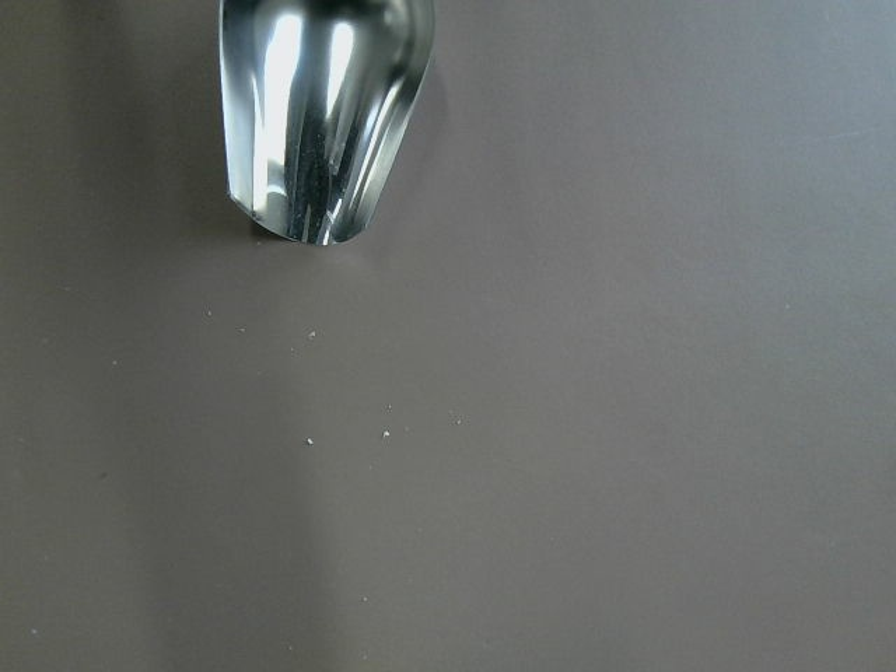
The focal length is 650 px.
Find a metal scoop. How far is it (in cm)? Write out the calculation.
Position in the image: (322, 76)
Endpoints: (224, 122), (406, 122)
Size in the image = 406 - 224 = 182 px
Physical size ≈ 8.4 cm
Distance = focal length * physical size / size in the image = 650 * 8.4 / 182 = 30.0 cm
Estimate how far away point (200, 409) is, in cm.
33.1
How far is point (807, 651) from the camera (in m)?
0.348
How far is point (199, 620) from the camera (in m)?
0.334
